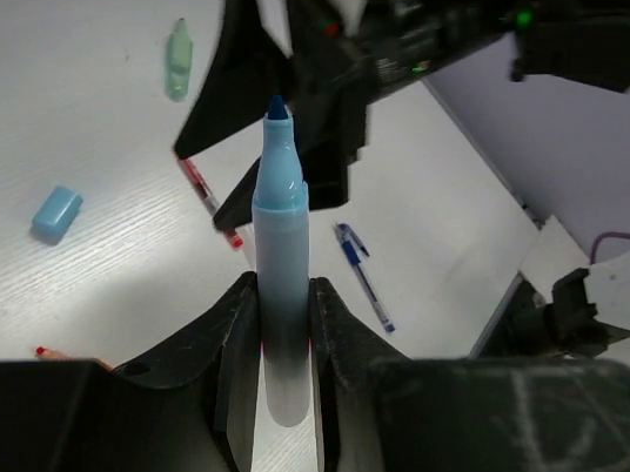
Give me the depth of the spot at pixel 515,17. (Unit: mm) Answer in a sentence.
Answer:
The spot at pixel 515,17 sits about 230 millimetres away.
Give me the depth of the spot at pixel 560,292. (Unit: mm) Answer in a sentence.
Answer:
The spot at pixel 560,292 sits about 545 millimetres away.
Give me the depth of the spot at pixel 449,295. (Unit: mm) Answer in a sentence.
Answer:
The spot at pixel 449,295 sits about 594 millimetres away.
